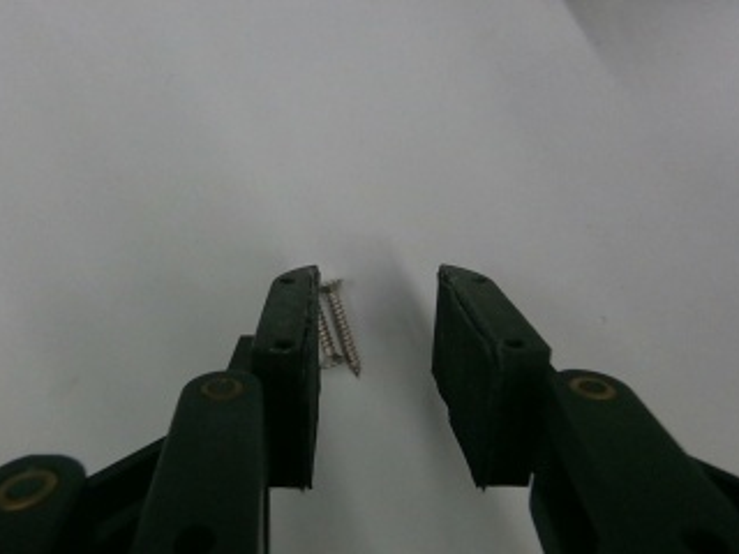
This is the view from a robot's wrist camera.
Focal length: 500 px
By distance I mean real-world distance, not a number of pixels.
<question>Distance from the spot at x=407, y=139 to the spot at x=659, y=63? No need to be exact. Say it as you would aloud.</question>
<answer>Seven centimetres.</answer>
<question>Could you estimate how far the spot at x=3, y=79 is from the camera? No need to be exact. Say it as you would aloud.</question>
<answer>Twelve centimetres.</answer>
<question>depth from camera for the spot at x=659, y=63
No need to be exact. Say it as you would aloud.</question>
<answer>Fourteen centimetres.</answer>
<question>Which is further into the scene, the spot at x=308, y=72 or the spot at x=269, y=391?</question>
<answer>The spot at x=308, y=72.</answer>
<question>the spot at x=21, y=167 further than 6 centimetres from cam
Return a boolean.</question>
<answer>True</answer>
